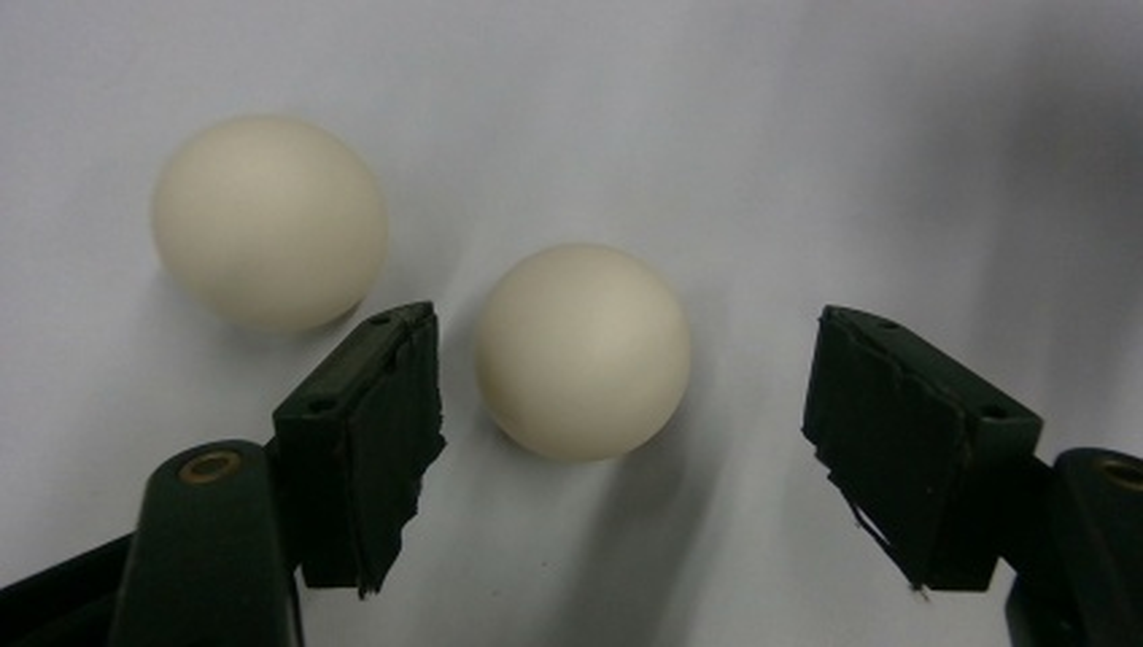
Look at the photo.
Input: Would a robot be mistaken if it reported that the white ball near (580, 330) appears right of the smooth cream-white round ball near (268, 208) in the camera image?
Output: no
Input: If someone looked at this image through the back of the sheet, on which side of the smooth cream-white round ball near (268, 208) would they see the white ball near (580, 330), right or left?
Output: left
